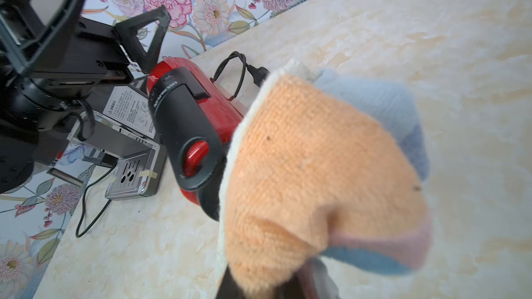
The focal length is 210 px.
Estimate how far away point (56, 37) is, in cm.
15.6
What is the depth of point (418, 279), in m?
0.202
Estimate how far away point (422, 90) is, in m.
0.274
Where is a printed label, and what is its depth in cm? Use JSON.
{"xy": [131, 113], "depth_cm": 45.6}
